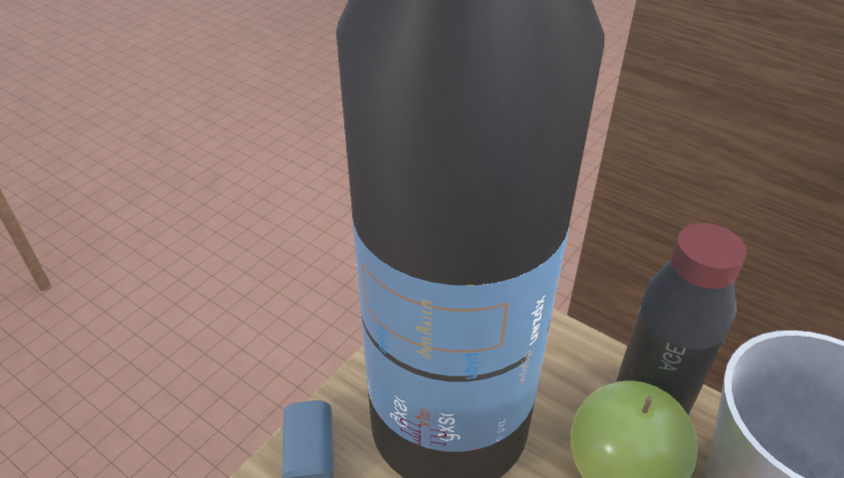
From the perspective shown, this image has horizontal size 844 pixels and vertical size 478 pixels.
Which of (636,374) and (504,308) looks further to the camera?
(636,374)

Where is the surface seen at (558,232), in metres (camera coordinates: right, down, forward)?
(0.050, -0.002, 0.257)

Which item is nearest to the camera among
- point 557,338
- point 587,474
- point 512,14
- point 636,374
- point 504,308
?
point 512,14

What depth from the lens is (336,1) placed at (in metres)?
2.921

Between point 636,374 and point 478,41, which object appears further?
point 636,374

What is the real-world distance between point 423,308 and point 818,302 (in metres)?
0.562

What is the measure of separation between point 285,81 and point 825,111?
2097 millimetres

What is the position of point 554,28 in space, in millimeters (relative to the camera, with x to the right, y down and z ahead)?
(38, -60, 200)

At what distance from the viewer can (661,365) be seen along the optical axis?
1.146 feet

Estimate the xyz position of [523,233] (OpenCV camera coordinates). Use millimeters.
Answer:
(35, -2, 240)

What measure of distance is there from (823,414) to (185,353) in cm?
144.8

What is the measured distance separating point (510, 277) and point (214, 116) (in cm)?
219.8

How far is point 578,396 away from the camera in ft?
1.310

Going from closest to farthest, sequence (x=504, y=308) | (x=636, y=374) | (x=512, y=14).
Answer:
1. (x=512, y=14)
2. (x=504, y=308)
3. (x=636, y=374)

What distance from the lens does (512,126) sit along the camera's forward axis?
8.11 inches

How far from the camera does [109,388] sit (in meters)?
1.511

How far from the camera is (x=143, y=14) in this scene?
111.43 inches

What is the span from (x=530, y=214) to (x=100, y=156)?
2.161 meters

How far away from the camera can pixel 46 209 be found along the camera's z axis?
1.945 meters

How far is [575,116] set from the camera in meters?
0.219

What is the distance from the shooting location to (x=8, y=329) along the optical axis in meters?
1.632

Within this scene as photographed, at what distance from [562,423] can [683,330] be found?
9.5 centimetres

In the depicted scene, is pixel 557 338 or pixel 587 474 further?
pixel 557 338
